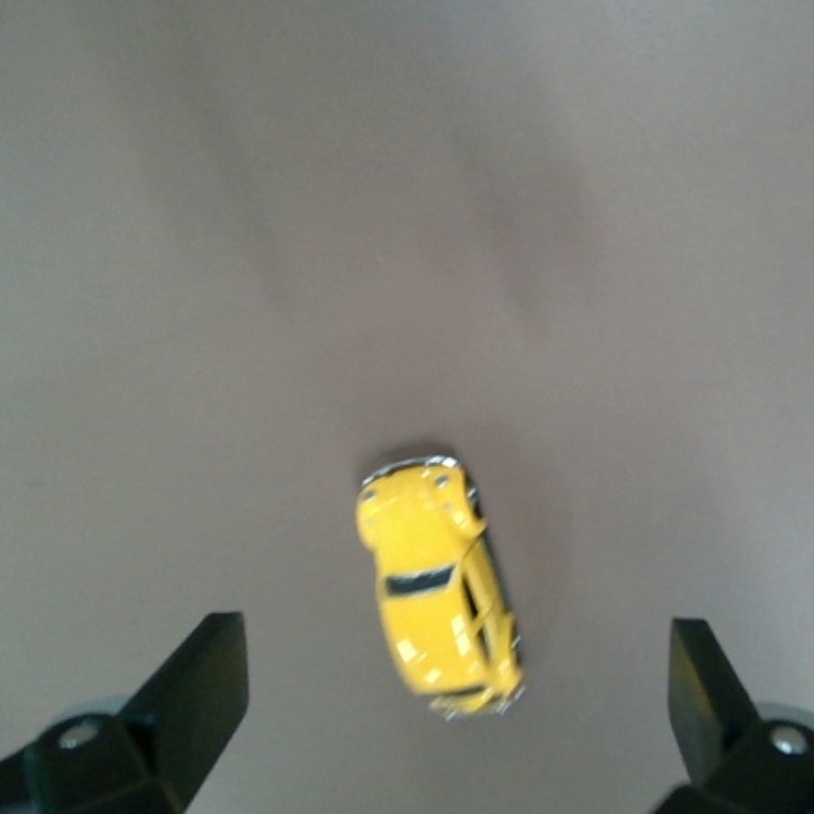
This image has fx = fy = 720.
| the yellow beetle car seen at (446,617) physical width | 2 in |
